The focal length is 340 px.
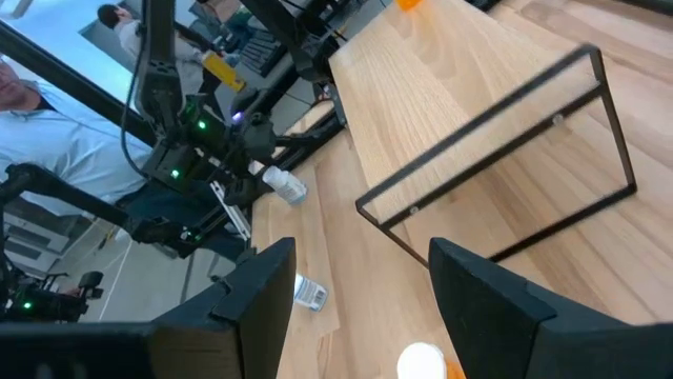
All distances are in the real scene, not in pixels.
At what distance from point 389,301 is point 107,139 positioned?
1.277 meters

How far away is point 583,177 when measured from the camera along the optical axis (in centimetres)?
35.9

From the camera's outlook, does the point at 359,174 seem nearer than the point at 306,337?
No

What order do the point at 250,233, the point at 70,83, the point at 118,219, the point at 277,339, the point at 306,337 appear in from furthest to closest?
1. the point at 118,219
2. the point at 250,233
3. the point at 70,83
4. the point at 306,337
5. the point at 277,339

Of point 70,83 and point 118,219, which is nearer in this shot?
point 70,83

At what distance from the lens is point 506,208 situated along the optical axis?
39.7 cm

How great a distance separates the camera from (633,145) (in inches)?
13.48

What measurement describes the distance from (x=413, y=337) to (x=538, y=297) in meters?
0.357

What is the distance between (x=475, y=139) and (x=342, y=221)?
34.5cm

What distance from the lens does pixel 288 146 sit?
75.2cm

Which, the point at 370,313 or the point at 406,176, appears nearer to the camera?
the point at 406,176

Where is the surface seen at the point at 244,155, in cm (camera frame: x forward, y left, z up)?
(58.4, 15.2, 6.2)

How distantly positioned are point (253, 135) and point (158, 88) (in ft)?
0.520

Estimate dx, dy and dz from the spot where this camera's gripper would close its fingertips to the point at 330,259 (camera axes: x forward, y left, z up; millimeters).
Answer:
(440, 15, -90)

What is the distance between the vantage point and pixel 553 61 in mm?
275

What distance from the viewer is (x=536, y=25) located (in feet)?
1.709

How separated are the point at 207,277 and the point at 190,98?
7.102 feet

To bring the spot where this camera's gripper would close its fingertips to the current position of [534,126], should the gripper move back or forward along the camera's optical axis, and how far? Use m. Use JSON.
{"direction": "forward", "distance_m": 0.150}

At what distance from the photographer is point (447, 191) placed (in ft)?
0.954

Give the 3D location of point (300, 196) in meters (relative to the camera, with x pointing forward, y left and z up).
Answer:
(0.688, 0.067, -0.009)

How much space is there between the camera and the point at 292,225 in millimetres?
674

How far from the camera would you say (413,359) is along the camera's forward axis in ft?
1.002

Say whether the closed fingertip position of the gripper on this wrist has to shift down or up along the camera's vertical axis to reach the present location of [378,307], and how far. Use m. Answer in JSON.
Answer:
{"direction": "down", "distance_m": 0.131}

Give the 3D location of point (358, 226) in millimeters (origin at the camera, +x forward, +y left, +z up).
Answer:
(549, -39, -56)

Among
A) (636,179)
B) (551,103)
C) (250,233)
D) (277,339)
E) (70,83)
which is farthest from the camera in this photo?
(250,233)

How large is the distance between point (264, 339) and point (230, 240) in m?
0.850

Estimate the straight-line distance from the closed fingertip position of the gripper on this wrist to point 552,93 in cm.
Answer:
21.5
